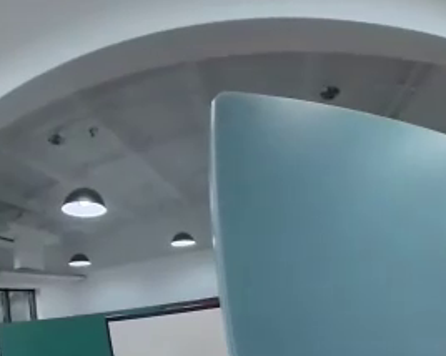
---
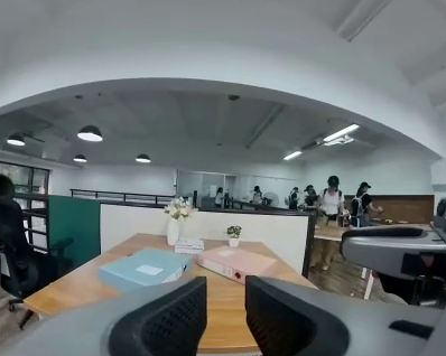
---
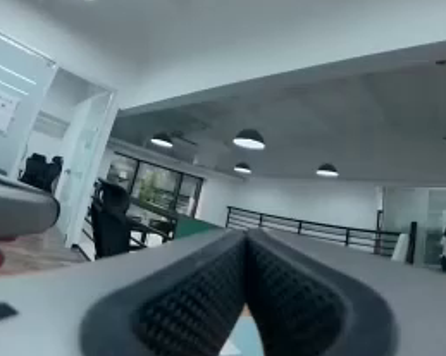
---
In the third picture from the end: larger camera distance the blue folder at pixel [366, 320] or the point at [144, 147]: The point at [144, 147].
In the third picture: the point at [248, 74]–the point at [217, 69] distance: 45 cm.
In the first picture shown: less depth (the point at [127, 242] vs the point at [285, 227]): The point at [285, 227].
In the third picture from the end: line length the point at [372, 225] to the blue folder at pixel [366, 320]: 3 cm.
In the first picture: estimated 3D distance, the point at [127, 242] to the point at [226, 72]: 481 cm.
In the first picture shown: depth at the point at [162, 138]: 417 cm.
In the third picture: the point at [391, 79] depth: 338 cm.
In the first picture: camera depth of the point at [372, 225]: 7 cm.
